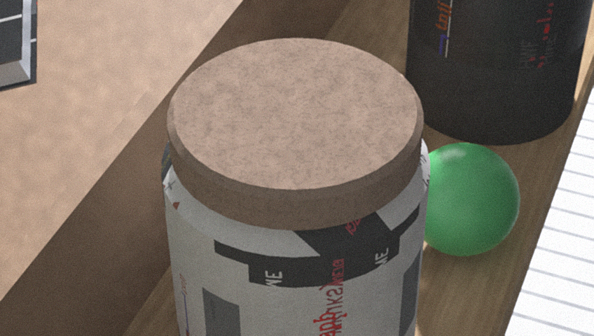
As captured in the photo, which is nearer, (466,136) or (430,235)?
(430,235)

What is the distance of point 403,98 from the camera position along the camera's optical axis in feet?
1.077

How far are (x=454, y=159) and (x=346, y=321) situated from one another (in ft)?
0.359

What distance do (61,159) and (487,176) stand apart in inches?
7.11

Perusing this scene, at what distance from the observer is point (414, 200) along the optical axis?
1.061 feet

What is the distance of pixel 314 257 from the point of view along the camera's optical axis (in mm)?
309

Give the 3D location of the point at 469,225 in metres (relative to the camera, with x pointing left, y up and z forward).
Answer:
(-0.062, -0.021, 0.413)

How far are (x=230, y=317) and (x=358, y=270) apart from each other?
1.65 inches

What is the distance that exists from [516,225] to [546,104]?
60mm

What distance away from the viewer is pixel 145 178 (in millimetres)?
396

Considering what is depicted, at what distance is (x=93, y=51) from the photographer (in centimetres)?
53.8

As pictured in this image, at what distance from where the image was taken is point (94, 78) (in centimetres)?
52.2

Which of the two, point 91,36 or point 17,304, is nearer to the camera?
point 17,304

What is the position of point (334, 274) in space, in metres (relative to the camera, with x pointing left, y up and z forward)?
(-0.010, -0.029, 0.315)

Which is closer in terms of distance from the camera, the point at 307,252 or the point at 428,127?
the point at 307,252

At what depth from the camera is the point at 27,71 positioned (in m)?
0.382

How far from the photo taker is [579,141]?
147.9 cm
